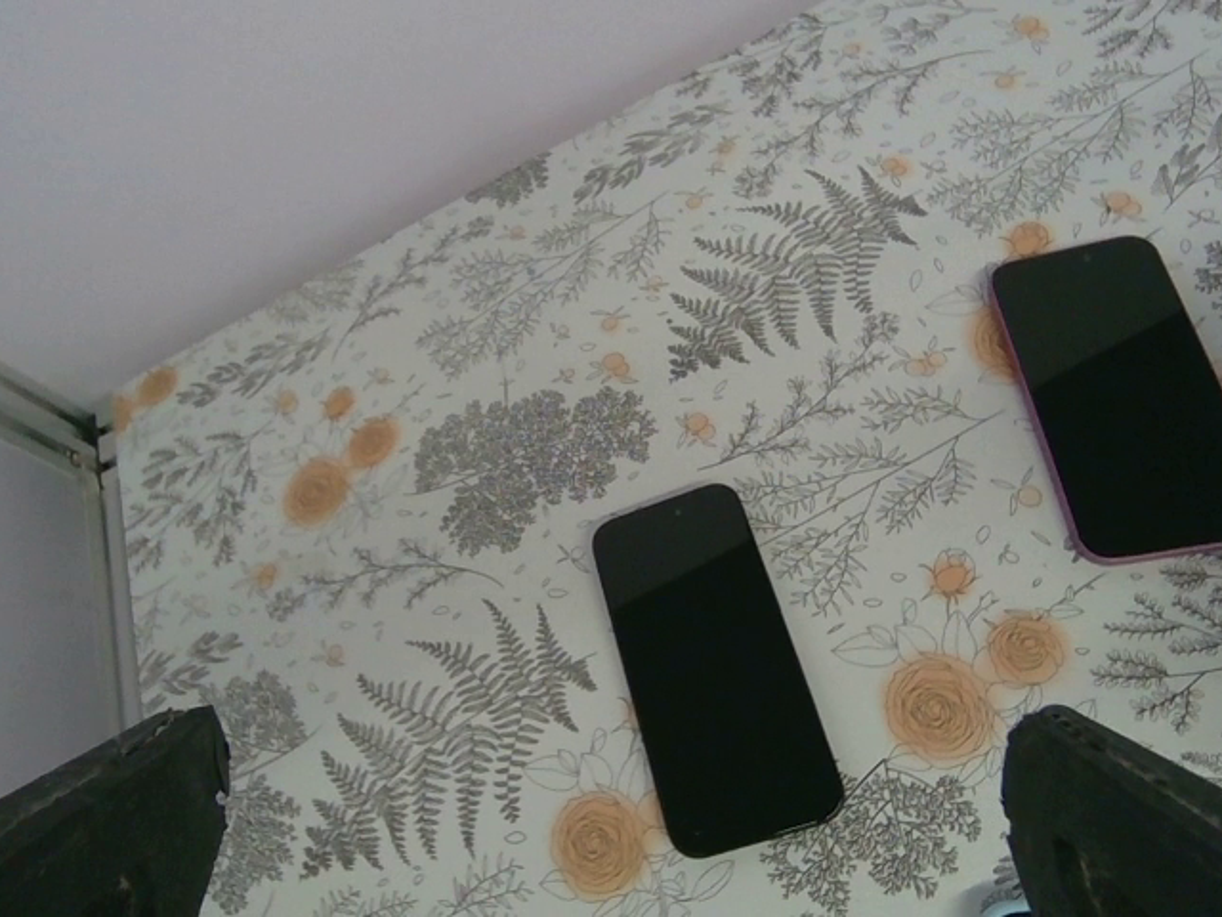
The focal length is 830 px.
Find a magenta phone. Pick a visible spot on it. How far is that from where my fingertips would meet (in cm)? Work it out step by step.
Where the fingertips would meet: at (613, 755), depth: about 9.5 cm
Magenta phone: at (1152, 463), depth: about 33.0 cm
Ahead = object depth - fingertip depth = 33.0 - 9.5 = 23.5 cm
Right of the fingertips: about 22.2 cm
Down from the fingertips: about -3.2 cm
Straight-line distance = sqrt(ahead^2 + right^2 + down^2) = sqrt(23.5^2 + 22.2^2 + (-3.2)^2) = 32.5 cm
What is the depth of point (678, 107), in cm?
50.1
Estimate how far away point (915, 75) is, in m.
0.459
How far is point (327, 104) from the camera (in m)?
0.451
